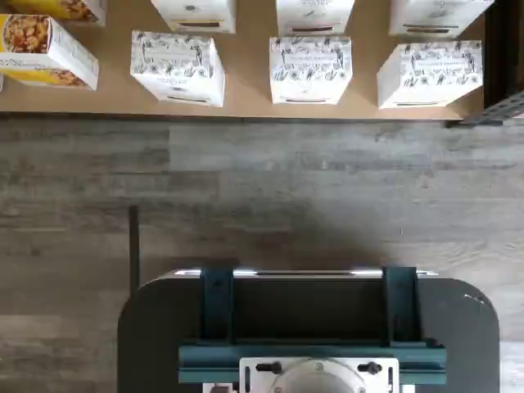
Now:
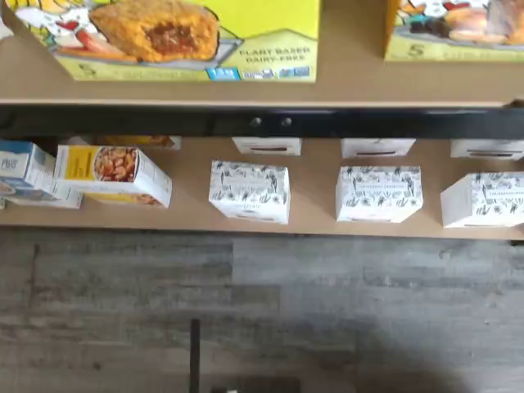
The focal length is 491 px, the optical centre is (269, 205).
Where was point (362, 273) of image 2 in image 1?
[299, 158]
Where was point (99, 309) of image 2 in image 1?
[33, 198]
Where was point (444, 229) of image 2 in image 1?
[379, 110]
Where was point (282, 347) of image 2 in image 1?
[220, 230]
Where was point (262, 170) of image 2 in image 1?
[186, 41]
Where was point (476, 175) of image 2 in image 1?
[405, 46]
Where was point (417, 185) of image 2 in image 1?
[346, 57]
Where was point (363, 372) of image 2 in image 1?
[298, 251]
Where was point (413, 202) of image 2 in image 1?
[342, 75]
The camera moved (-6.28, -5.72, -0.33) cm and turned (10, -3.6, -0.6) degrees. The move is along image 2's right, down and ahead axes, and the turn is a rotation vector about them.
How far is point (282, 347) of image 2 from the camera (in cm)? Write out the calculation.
In image 1: (220, 230)
Lens distortion: small
Without the rotation = (220, 230) rotated by (-10, 3.6, 0.6) degrees = (250, 317)
Disparity in x = 250 − 282 = -32 px
Pixels from centre = 250 − 269 = -19 px
Depth = (focal length × move right − pixels from centre × move ahead) ÷ disparity = (491 × (-6.28) − (-19) × (-0.33)) ÷ (-32) = (-3083.48 − 6.27) ÷ (-32) = -3089.75 ÷ (-32) = 96.6 cm
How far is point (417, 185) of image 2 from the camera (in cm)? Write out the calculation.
In image 1: (346, 57)
Lens distortion: small
Without the rotation = (346, 57) rotated by (-10, 3.6, 0.6) degrees = (376, 146)
Disparity in x = 376 − 417 = -41 px
Pixels from centre = 376 − 269 = 107 px
Depth = (focal length × move right − pixels from centre × move ahead) ÷ disparity = (491 × (-6.28) − 107 × (-0.33)) ÷ (-41) = (-3083.48 − (-35.31)) ÷ (-41) = -3048.17 ÷ (-41) = 74.3 cm
